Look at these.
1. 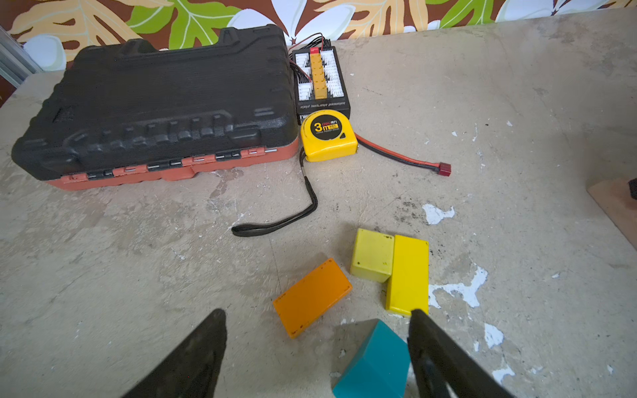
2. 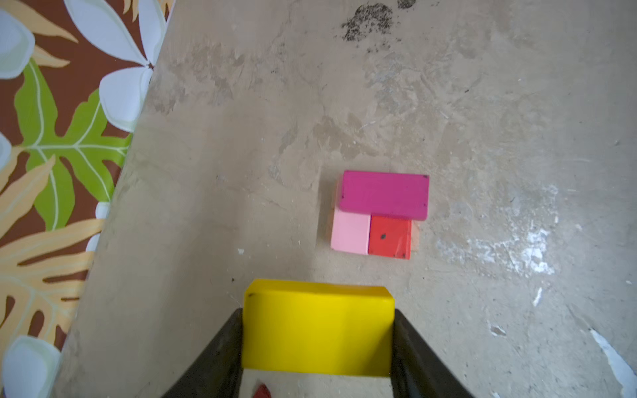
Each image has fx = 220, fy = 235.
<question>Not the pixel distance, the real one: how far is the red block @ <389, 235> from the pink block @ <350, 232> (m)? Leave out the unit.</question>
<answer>0.029</answer>
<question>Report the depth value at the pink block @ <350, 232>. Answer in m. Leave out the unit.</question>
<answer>0.175</answer>
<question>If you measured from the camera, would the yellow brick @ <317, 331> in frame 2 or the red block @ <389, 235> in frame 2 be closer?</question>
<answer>yellow brick</answer>
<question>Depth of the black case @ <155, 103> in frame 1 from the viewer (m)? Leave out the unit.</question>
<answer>0.228</answer>
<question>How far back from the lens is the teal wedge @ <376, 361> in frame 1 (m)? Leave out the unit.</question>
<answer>0.143</answer>
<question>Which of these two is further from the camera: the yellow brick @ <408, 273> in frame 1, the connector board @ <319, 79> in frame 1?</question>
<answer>connector board</answer>
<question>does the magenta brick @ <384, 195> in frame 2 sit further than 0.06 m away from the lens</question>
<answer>yes</answer>
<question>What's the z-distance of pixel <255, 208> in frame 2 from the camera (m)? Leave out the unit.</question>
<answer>0.242</answer>
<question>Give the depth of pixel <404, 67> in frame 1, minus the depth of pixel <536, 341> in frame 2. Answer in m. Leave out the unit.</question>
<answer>0.186</answer>
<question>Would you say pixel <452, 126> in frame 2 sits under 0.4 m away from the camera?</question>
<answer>yes</answer>
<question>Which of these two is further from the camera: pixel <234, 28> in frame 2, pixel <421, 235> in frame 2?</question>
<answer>pixel <234, 28> in frame 2</answer>
